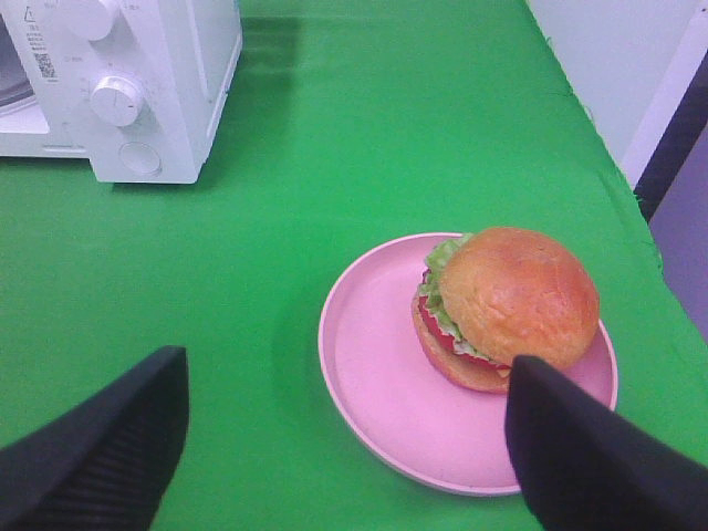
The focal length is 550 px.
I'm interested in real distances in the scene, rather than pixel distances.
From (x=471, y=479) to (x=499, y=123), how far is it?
407 mm

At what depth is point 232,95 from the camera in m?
0.651

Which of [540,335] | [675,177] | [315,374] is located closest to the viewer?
[540,335]

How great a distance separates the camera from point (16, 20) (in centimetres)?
41.1

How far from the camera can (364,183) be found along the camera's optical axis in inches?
21.46

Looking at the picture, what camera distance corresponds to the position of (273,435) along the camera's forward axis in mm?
363

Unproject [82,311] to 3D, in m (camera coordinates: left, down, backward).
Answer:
(0.211, 0.052, -0.433)

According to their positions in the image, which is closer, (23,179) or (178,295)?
(178,295)

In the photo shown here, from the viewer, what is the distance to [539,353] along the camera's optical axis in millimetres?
327

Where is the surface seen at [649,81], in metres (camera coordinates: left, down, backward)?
(-0.274, -0.152, -0.518)

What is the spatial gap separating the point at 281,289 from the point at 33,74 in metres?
0.260

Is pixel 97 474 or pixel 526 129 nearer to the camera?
pixel 97 474

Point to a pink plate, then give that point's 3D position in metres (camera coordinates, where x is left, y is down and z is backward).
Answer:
[376, 377], at (-0.015, 0.093, -0.385)

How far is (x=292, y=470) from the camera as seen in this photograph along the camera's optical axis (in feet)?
1.143

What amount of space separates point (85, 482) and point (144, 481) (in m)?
0.024

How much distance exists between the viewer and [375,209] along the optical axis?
0.518 meters

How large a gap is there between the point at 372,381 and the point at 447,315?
2.85 inches

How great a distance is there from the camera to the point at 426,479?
0.324 meters
